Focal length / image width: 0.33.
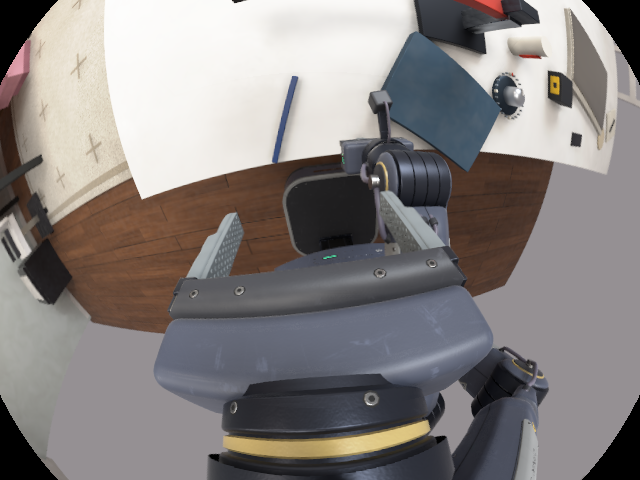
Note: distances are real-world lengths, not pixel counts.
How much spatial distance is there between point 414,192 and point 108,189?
1.932 meters

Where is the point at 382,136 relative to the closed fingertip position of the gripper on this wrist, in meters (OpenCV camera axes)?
(0.090, -0.114, 0.088)

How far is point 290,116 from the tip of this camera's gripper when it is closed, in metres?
0.301

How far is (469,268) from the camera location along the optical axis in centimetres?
180.2

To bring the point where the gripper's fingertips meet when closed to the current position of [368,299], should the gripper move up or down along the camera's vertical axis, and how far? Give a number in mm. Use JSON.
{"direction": "down", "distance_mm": 40}

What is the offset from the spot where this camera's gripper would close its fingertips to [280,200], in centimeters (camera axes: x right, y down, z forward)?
(-23.0, -21.7, 110.0)

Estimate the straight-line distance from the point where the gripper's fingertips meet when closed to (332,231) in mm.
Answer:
959

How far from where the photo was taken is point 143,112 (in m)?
0.301

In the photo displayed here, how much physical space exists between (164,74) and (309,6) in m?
0.319

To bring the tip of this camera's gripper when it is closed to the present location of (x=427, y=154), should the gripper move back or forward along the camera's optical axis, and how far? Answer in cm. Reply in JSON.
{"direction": "forward", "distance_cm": 2.6}

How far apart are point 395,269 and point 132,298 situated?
112.01 inches

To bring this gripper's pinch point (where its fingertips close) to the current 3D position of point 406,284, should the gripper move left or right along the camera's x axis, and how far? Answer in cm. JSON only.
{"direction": "right", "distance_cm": 3.7}

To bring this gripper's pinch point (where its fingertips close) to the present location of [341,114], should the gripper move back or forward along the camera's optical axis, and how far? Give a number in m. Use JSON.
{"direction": "forward", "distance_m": 0.206}

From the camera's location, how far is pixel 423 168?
0.178 meters

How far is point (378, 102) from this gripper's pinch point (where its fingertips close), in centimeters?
17.3

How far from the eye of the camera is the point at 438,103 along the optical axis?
0.325 m

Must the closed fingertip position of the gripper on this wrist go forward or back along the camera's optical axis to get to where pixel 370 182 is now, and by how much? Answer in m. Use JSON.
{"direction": "forward", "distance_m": 0.045}

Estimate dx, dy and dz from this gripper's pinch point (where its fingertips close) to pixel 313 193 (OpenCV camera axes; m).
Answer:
(-0.022, -0.196, 0.823)

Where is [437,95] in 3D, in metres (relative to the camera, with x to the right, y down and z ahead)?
(0.235, -0.289, 0.315)

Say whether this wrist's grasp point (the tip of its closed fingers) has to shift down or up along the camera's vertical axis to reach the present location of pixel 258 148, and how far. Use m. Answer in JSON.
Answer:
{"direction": "up", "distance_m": 0.164}
